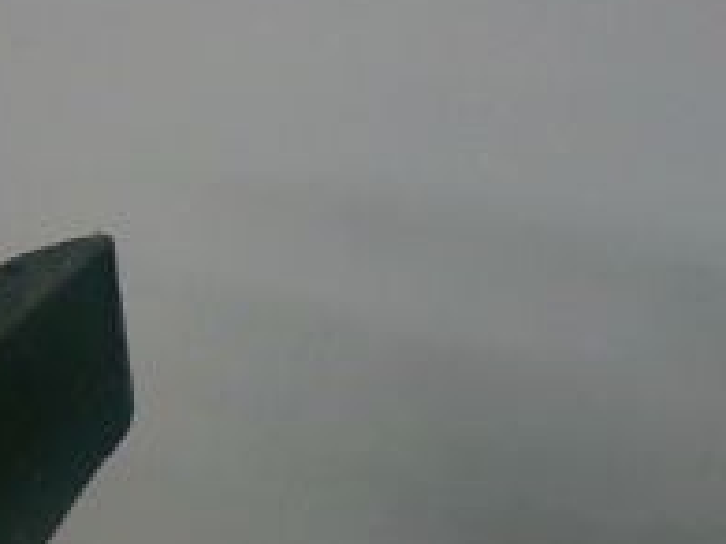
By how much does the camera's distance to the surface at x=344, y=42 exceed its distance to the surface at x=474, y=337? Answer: 0.043 metres.
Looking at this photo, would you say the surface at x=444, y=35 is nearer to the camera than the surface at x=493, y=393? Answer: no
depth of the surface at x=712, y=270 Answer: Somewhere near 0.142 metres.
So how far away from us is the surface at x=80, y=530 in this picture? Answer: The depth is 0.143 metres.
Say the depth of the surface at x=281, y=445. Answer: I'd estimate 0.143 metres.
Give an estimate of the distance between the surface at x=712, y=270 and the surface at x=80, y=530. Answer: Approximately 0.119 metres.
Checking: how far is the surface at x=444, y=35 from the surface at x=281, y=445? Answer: Approximately 0.099 metres.
